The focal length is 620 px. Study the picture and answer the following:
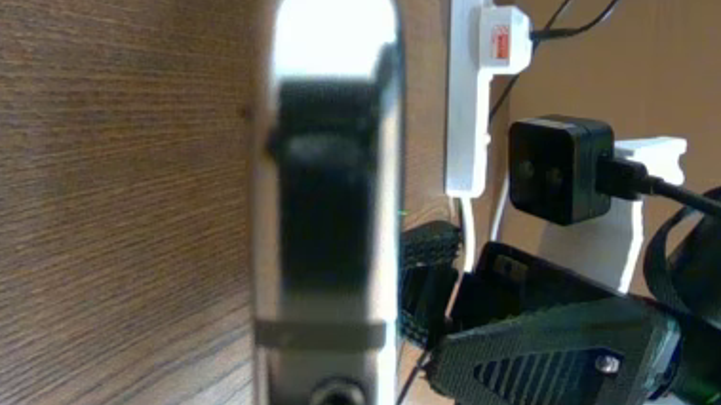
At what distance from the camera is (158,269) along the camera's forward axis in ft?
0.57

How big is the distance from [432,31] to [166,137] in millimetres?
307

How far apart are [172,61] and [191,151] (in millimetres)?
27

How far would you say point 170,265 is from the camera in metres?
0.18

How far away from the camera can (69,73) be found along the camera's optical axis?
0.14 meters

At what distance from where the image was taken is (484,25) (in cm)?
49.1

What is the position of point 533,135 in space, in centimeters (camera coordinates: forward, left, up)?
(27.4, -7.5, 2.9)

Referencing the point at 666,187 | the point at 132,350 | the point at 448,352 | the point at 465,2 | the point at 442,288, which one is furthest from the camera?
the point at 465,2

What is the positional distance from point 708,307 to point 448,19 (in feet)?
0.95

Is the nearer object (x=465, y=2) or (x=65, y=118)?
(x=65, y=118)

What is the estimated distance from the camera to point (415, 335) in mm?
315

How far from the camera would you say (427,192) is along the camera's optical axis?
0.46 metres

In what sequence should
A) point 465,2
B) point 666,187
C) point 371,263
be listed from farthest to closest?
point 465,2 > point 666,187 > point 371,263

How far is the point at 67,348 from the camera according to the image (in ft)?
0.47

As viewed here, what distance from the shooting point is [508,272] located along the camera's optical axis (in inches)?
11.97

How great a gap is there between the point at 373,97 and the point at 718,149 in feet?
2.66

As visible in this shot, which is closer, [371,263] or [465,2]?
[371,263]

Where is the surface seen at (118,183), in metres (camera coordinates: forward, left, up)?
(0.159, 0.063, 0.005)

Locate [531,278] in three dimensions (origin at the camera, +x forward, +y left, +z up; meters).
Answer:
(0.284, -0.078, -0.035)

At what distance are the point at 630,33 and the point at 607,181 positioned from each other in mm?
587

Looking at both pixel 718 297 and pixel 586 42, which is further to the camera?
pixel 586 42

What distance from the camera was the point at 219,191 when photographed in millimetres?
203

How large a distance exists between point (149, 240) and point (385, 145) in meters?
0.13
